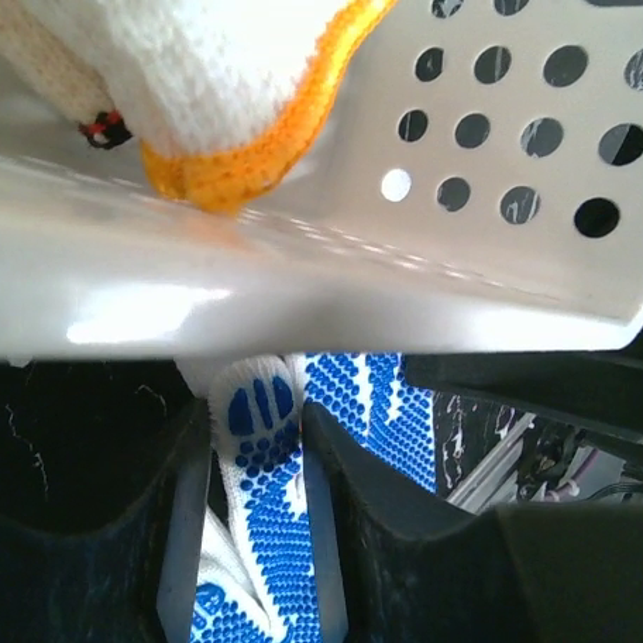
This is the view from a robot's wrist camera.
Input: Estimate depth: the blue-dotted glove located at (255, 626).
Output: around 7.0 inches
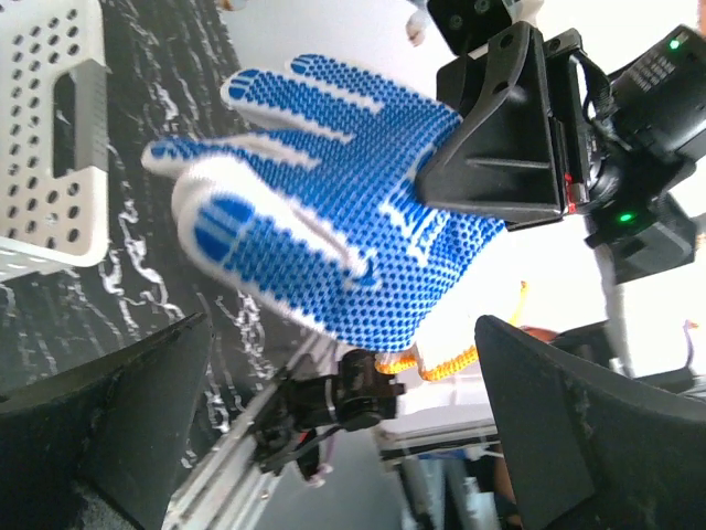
Input: Estimate depth: the glove located at (298, 212).
Output: around 6.2 inches
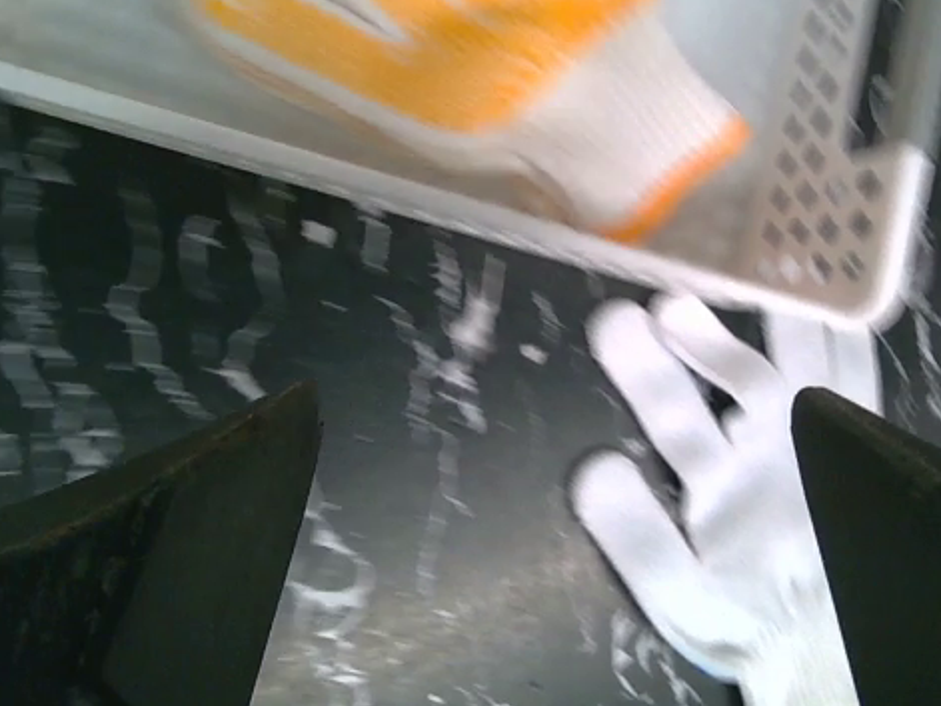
Input: Estimate depth: the glove located at (736, 593).
Output: around 12.7 inches
